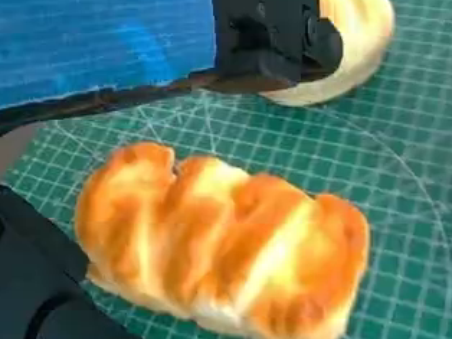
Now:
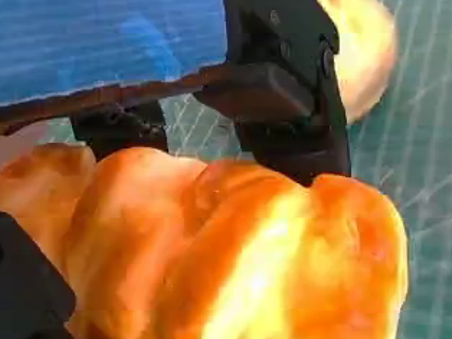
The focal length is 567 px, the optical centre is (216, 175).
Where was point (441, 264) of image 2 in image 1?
[410, 216]
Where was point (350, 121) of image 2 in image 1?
[344, 91]
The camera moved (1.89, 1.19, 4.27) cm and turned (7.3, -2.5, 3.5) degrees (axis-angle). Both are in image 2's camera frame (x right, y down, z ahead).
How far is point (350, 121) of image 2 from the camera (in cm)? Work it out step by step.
Match in image 1: (344, 91)
Lens distortion: small
Without the rotation = (344, 91) rotated by (-7.3, 2.5, -3.5) degrees = (365, 155)
Shift in y = 155 - 121 = 34 px
Pixels from centre = 155 - 175 = -20 px
Depth = (focal length * move down - pixels from centre * move ahead) / shift = (567 * 1.19 - (-20) * 4.27) / 34 = (674.73 - (-85.4)) / 34 = 760.13 / 34 = 22.4 cm
